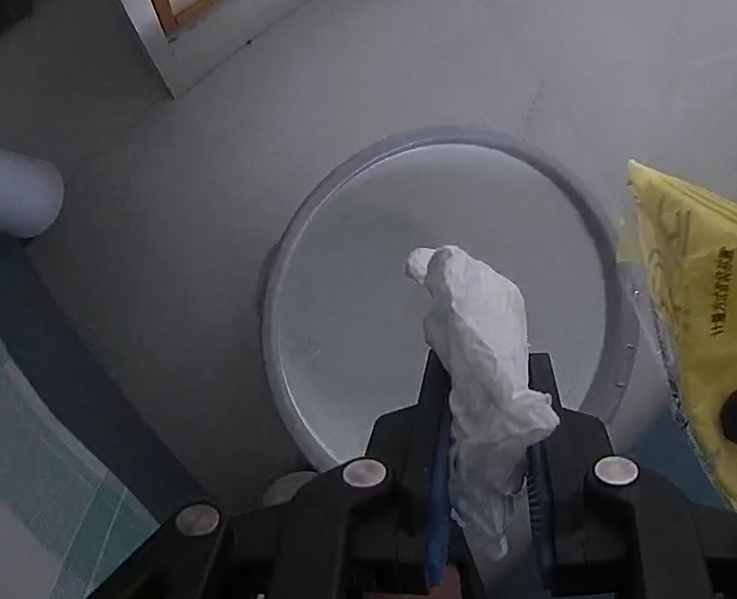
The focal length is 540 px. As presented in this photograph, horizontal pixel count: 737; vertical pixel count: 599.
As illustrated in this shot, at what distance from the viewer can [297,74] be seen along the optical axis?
0.412 meters

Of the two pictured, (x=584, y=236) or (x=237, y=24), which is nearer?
(x=584, y=236)

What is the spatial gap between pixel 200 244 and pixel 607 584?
397mm

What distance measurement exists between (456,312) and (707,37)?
24.69 inches

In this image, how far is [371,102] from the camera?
423 millimetres

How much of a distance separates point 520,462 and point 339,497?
0.034 m

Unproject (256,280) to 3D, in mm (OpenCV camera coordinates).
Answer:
(-90, -14, 430)

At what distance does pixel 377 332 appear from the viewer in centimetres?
24.9

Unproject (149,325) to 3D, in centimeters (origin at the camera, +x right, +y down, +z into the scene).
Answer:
(-17.8, 2.5, 41.4)

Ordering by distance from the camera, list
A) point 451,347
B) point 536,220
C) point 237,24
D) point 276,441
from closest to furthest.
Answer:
point 451,347 → point 536,220 → point 237,24 → point 276,441

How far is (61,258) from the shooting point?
1.287ft

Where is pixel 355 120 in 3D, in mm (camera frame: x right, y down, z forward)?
(-13, -143, 423)

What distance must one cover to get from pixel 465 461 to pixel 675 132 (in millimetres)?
546

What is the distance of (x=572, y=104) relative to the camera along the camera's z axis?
0.459 metres

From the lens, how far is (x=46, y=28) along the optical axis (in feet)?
1.200

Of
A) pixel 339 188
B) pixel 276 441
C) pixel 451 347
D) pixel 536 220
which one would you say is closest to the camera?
pixel 451 347

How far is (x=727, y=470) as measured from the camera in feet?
0.394

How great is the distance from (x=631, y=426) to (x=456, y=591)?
0.839 feet

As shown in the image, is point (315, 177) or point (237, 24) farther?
point (315, 177)

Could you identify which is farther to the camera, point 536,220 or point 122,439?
point 122,439

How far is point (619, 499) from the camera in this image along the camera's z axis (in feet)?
0.226

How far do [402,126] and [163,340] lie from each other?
0.262 metres

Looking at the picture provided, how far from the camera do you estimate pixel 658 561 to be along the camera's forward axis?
5.6 centimetres
